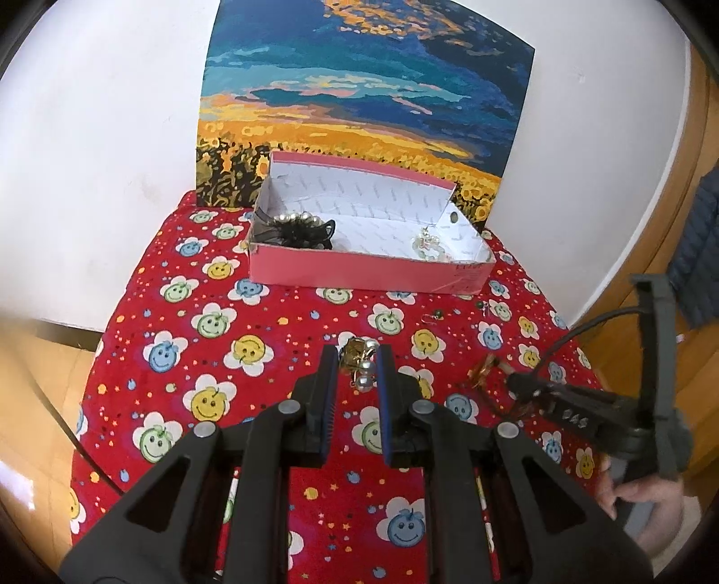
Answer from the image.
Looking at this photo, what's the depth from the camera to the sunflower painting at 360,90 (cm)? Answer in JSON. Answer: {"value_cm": 29.8}
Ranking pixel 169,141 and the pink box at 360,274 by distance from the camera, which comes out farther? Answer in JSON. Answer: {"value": "pixel 169,141"}
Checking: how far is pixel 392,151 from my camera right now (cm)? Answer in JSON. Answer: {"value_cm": 35.9}
